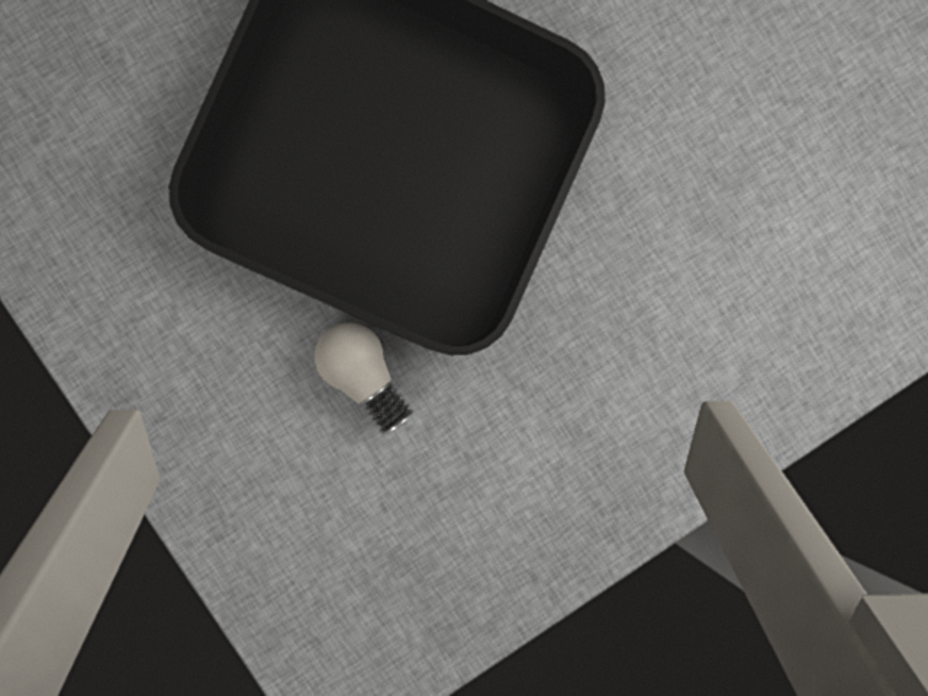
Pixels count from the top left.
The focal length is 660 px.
- the bulb depth from viewpoint (inches): 15.8
- left/right shift for the tray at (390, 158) (inches): 0.7 to the left
- distance, fingertips to the spot at (64, 206) (inches): 15.6
- the bulb lateral offset from the gripper axis (inches): 1.4 to the left
- Euclidean distance to the spot at (737, 357) from fingertips (inches): 15.4
- the tray depth value (inches): 17.2
